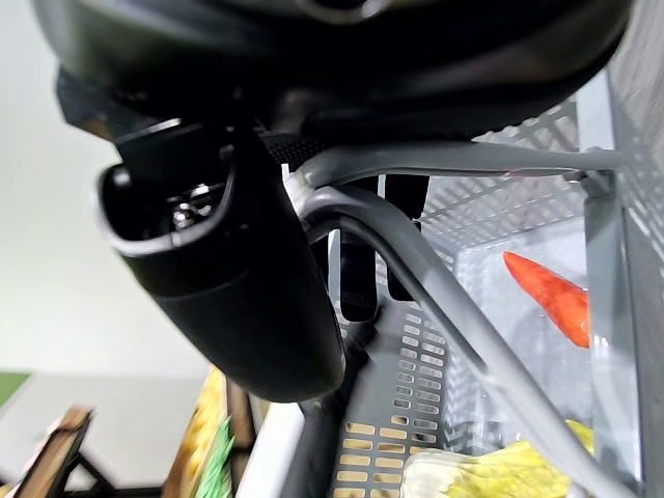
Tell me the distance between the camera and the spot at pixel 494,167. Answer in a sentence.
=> The estimated depth of the spot at pixel 494,167 from the camera is 0.104 metres.
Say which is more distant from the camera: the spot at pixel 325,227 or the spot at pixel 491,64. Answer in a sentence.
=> Between the spot at pixel 491,64 and the spot at pixel 325,227, the one that lies farther from the camera is the spot at pixel 325,227.
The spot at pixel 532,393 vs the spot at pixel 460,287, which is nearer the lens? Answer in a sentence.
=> Of the spot at pixel 532,393 and the spot at pixel 460,287, the one in front from the camera's view is the spot at pixel 460,287.
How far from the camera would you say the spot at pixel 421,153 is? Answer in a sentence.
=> The depth at the spot at pixel 421,153 is 0.075 metres.
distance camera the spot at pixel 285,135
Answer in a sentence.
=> The spot at pixel 285,135 sits 0.067 metres from the camera.
